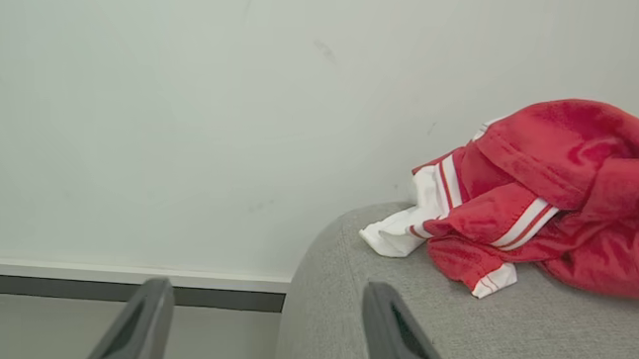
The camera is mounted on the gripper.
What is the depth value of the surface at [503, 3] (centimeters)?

approximately 66.4 cm

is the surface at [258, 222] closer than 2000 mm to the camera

yes

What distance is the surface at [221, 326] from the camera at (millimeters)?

approximately 770 mm

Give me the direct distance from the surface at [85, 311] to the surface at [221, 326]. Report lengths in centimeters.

approximately 23.1 cm

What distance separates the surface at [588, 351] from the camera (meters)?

approximately 0.287 m

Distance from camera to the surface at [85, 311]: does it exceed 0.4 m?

yes

